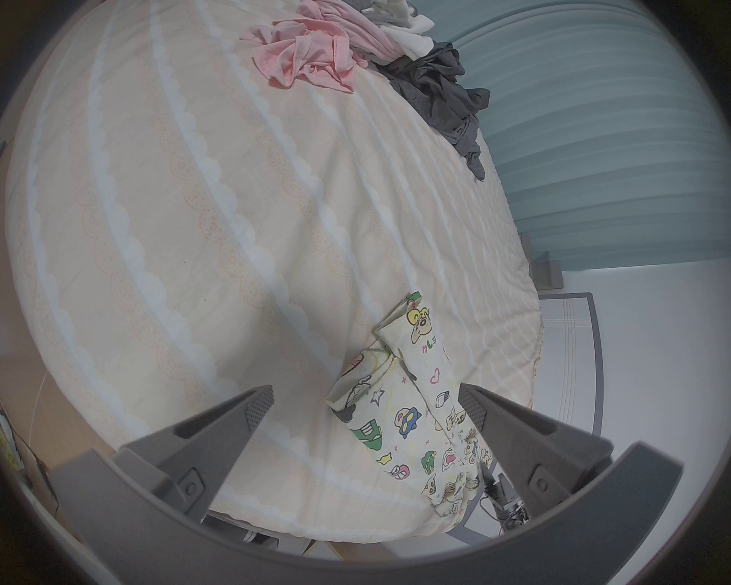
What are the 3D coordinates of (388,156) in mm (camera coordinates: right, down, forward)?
(34, -192, 244)

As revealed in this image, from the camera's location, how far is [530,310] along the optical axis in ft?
2.12

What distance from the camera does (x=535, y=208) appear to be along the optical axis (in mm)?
1026

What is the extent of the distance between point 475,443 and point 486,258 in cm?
45.9

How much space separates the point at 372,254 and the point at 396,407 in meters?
0.18

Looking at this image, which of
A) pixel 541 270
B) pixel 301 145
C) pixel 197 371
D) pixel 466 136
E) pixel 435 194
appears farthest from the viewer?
pixel 541 270

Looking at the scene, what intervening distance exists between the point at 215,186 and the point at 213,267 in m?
0.06

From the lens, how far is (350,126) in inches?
7.96

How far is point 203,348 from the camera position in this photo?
109 mm

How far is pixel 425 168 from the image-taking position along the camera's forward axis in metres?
0.31

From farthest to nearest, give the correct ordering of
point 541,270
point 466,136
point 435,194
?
point 541,270
point 466,136
point 435,194

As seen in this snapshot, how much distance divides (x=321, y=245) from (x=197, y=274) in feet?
0.34

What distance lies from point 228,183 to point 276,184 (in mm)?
40

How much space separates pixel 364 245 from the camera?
0.20 meters

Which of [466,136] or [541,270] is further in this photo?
[541,270]

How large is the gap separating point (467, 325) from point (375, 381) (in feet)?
0.87

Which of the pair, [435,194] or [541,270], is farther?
[541,270]

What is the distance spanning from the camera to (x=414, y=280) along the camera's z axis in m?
0.26

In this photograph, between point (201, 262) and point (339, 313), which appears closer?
point (201, 262)

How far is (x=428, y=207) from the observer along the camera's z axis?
297mm

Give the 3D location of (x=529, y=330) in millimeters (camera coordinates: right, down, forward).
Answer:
(638, 146, 616)

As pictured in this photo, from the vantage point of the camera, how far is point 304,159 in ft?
0.54

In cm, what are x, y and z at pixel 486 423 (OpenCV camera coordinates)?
(5.2, 5.5, 6.6)
